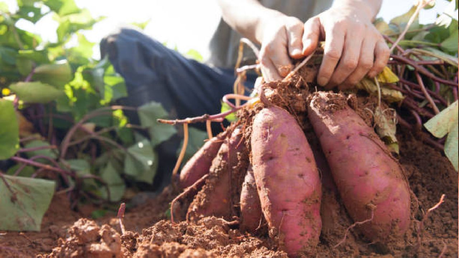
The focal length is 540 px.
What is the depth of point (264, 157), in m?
0.522
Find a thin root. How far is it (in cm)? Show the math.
Location: (181, 152)
Opposite edges: (173, 181), (188, 124)
Size in pixels = sqrt((188 - 173)^2 + (181 - 124)^2) = 59 px
Actual size ≈ 7.4 cm
Depth = focal length * actual size / size in pixels = 540 * 7.4 / 59 = 67.7 cm
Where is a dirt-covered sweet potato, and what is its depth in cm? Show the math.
Location: (362, 168)
Opposite edges: (319, 92), (398, 235)
Size in pixels = sqrt((398 - 319)^2 + (235 - 92)^2) = 163 px
Actual size ≈ 16.0 cm
Depth = focal length * actual size / size in pixels = 540 * 16.0 / 163 = 53.0 cm
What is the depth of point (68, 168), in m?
0.825
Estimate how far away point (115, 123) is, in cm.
96.4
